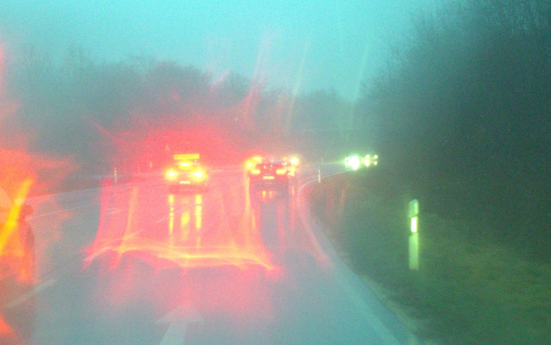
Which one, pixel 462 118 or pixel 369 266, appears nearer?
pixel 369 266

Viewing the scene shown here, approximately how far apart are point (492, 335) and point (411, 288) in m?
4.58

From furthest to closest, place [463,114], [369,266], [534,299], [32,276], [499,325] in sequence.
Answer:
1. [463,114]
2. [369,266]
3. [32,276]
4. [534,299]
5. [499,325]

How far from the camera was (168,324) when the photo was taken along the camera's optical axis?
38.4 ft

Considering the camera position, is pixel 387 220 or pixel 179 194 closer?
pixel 387 220

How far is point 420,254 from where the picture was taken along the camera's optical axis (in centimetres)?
1619

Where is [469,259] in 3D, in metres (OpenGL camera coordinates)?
(2.72, -1.21, -16.90)

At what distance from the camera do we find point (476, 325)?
11.4m

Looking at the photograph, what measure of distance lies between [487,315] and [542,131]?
17421mm

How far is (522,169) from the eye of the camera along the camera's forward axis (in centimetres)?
3254

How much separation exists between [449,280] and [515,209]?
16.9m

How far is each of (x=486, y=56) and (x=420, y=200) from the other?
95.3ft

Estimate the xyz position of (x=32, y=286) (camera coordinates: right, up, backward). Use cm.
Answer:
(-287, -133, -1416)

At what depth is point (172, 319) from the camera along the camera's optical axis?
37.9ft

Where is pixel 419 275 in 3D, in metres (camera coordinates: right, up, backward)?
(1.90, -1.35, -15.99)

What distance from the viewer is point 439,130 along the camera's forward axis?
4175 centimetres

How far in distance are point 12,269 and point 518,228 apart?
18210mm

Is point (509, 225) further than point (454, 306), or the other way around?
point (509, 225)

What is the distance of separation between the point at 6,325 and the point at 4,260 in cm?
70

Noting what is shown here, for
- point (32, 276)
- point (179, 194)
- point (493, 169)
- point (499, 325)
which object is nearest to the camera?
point (499, 325)

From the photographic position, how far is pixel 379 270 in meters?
17.4

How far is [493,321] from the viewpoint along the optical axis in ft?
37.3

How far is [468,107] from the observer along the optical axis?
45.2 meters
